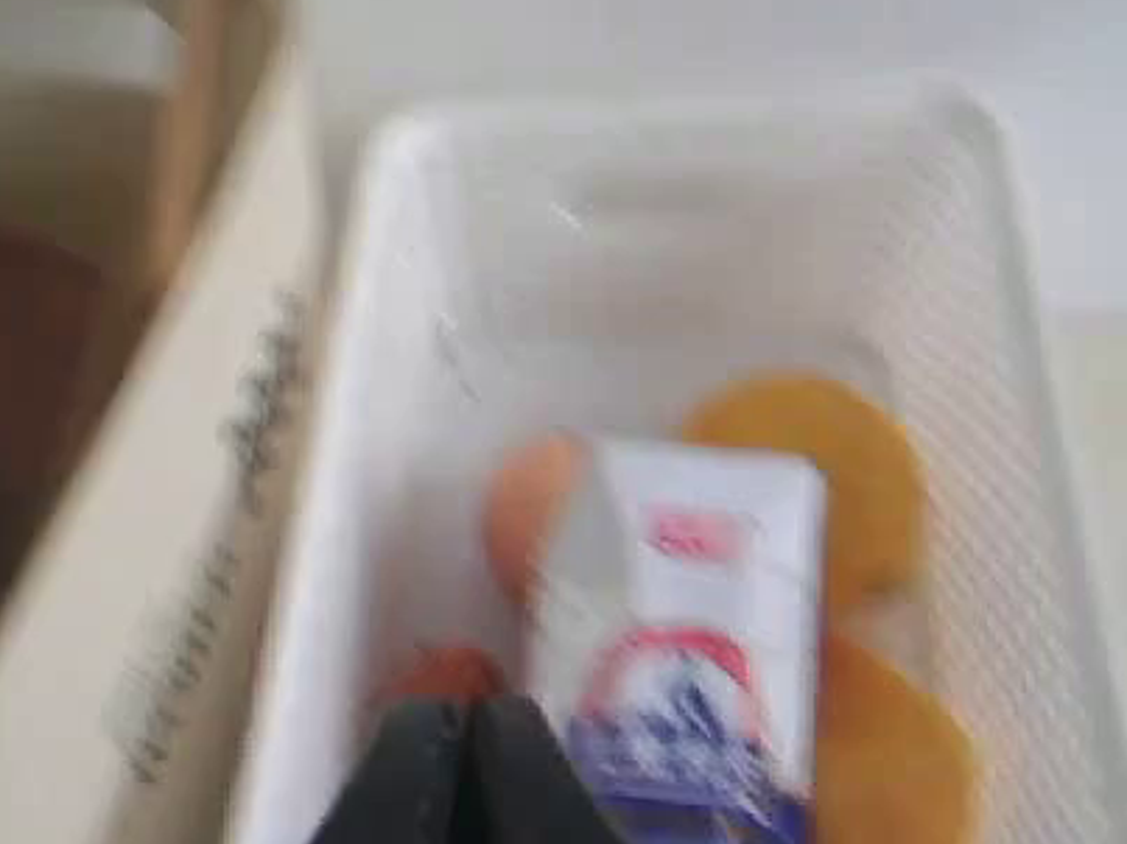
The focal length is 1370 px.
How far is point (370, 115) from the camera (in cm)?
36.4
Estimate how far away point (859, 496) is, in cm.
30.0
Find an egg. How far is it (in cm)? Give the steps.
Position in the image: (535, 482)
Edges: (496, 577), (554, 435)
Apparent size = sqrt((554 - 496)^2 + (577 - 435)^2) = 153 px
Physical size ≈ 3.9 cm
Distance from the camera = focal length * physical size / apparent size = 1370 * 3.9 / 153 = 34.9 cm
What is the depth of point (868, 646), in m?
0.33
